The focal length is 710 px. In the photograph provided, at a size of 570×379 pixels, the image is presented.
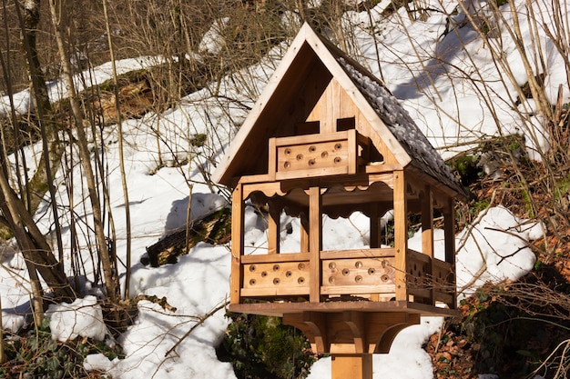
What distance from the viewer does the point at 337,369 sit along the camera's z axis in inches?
197

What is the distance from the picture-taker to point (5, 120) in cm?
1076

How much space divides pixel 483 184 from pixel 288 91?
4255 mm

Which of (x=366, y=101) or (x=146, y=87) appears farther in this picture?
(x=146, y=87)

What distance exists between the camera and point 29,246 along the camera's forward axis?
757 cm

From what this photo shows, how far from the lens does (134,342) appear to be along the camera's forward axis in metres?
7.74

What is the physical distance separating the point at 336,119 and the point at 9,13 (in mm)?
7084

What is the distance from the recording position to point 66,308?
25.3 ft

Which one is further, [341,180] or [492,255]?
[492,255]

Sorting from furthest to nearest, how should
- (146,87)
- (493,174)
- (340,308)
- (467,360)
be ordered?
(146,87) > (493,174) > (467,360) > (340,308)

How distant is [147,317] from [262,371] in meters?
1.46

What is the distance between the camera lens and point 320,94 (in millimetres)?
4941

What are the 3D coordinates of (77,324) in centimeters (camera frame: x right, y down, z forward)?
(-221, 144, 762)

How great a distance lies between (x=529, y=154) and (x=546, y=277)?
1.64 m

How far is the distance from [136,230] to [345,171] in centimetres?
591

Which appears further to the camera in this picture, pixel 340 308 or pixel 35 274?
pixel 35 274

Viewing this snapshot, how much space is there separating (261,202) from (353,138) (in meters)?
1.23

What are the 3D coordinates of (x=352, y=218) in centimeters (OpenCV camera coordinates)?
(84, 36, 880)

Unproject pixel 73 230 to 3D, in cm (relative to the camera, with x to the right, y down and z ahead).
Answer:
(-241, 47, 814)

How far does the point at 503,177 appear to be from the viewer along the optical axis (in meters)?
8.32

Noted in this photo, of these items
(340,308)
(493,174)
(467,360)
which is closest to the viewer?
(340,308)

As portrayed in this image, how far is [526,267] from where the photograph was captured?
7238 mm

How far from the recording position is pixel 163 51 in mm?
10758
